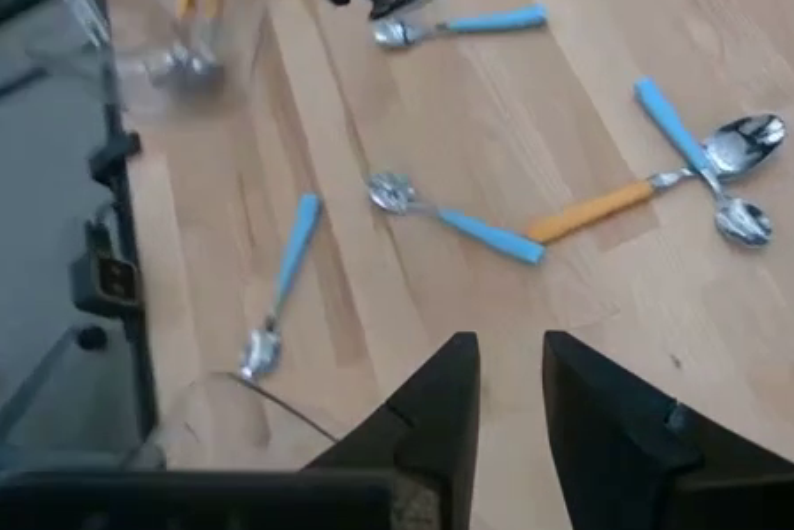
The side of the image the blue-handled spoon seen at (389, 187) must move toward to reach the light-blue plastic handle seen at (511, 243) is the right.
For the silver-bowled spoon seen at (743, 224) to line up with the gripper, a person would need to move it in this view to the left.
